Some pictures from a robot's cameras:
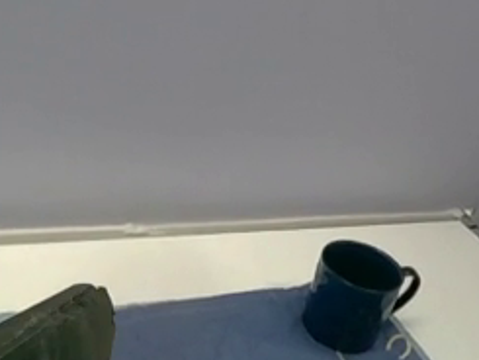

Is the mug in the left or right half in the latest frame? right
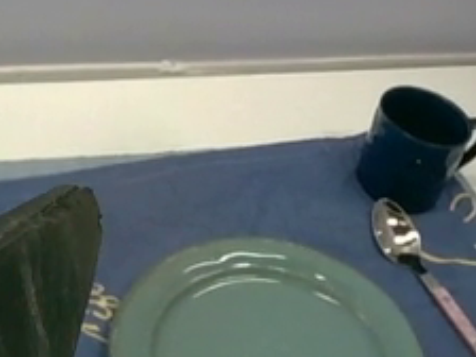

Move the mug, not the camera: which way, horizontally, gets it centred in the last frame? left
